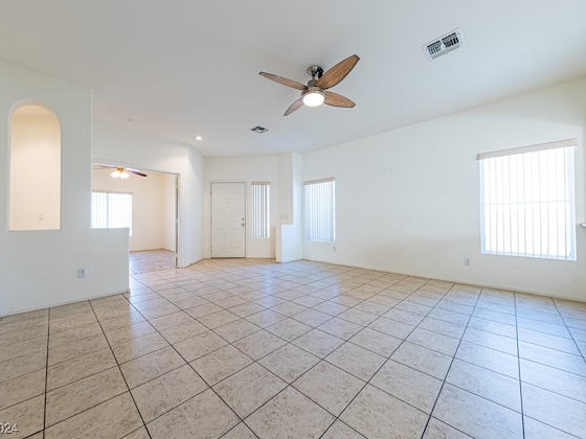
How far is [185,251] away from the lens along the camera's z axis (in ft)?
18.0

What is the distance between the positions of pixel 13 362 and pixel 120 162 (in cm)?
350

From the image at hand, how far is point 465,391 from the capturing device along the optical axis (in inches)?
59.7

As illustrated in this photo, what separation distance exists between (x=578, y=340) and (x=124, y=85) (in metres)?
5.62

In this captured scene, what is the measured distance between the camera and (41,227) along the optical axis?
13.3 ft

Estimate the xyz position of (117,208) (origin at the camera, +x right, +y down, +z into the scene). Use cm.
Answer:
(-575, -36, 775)

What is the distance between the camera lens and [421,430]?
124 cm

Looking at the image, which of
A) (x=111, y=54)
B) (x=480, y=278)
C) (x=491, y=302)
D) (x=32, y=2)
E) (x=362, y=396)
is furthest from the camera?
(x=480, y=278)

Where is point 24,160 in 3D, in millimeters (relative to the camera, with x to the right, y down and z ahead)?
(-4382, -967, 3866)

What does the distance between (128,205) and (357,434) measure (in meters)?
9.07

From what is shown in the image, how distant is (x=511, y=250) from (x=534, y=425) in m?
3.03

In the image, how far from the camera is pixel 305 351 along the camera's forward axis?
6.44ft

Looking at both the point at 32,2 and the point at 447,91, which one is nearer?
the point at 32,2

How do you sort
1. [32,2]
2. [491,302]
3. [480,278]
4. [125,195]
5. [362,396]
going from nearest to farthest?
[362,396] → [32,2] → [491,302] → [480,278] → [125,195]

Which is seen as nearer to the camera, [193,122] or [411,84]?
[411,84]

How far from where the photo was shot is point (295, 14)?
6.57ft

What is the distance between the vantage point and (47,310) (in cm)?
283

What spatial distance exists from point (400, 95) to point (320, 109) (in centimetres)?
116

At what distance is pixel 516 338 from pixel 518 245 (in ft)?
6.30

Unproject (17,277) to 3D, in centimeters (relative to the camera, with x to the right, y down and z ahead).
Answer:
(-317, 67, 273)

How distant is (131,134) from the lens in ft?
14.8

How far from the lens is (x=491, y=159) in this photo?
3629 millimetres
